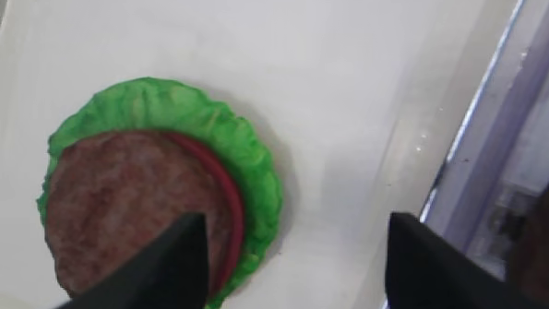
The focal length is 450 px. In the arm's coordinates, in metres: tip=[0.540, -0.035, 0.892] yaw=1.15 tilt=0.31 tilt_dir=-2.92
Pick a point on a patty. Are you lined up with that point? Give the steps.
Patty: at (122, 184)
Spot straight below the gripper: (334, 172)
Gap right in the image ≈ -0.085 m
Gap up in the image ≈ 0.000 m
Image right, in the arm's axes = (cos(yaw), sin(yaw)) = (cos(1.15), sin(1.15)) = (0.408, 0.913)
Image up, in the arm's axes = (-sin(yaw), cos(yaw)) = (-0.913, 0.408)
Move = gap right × image right + gap up × image up = -0.085 × (0.408, 0.913) + 0.000 × (-0.913, 0.408) = (-0.035, -0.078) m
New position = tip + move = (0.540, -0.035) + (-0.035, -0.078) = (0.505, -0.113) m
Length of the move = √((-0.035)² + (-0.078)²) = 0.085 m
Lined up (within 0.02 m)? 0.085 ≥ 0.02, so no
